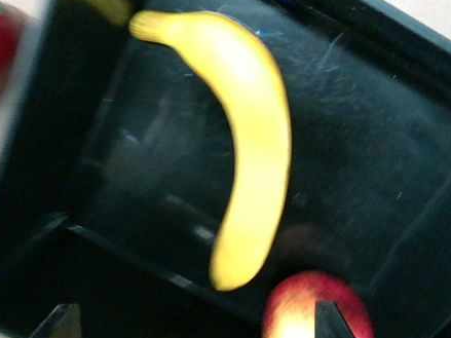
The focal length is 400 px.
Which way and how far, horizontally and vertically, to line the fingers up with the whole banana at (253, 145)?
3 centimeters to the right, 6 centimeters up
